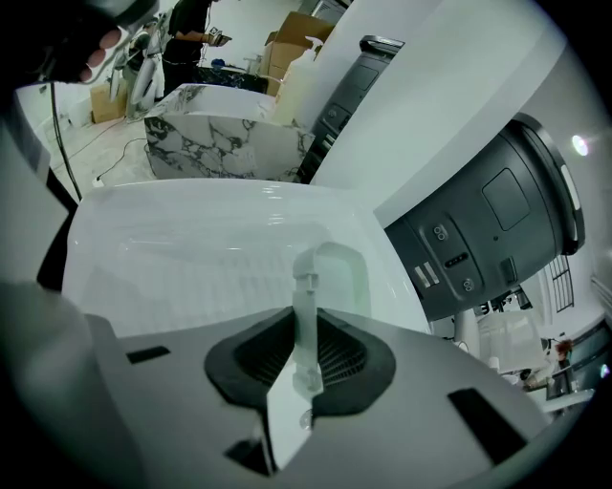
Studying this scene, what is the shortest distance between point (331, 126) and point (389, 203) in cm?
67.5

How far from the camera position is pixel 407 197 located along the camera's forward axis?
0.28m

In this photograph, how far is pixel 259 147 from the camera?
0.36m

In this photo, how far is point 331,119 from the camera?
658 mm

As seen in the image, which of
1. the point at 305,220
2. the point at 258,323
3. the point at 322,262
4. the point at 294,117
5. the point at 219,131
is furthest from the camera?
the point at 294,117

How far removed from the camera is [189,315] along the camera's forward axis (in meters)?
0.10

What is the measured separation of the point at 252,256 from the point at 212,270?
5.3cm

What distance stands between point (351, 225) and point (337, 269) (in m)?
0.14

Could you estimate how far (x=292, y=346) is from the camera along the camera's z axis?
102 millimetres

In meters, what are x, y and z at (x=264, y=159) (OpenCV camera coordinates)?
(-0.129, -0.248, 0.406)

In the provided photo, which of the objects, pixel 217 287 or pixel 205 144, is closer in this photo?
pixel 217 287

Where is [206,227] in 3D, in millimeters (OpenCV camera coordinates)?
(-115, -13, 147)

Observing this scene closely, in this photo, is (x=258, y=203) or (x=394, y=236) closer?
(x=258, y=203)

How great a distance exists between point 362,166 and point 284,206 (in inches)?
8.11

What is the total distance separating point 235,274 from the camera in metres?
0.16

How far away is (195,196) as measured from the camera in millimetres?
148

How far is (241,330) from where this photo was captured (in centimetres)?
6.8
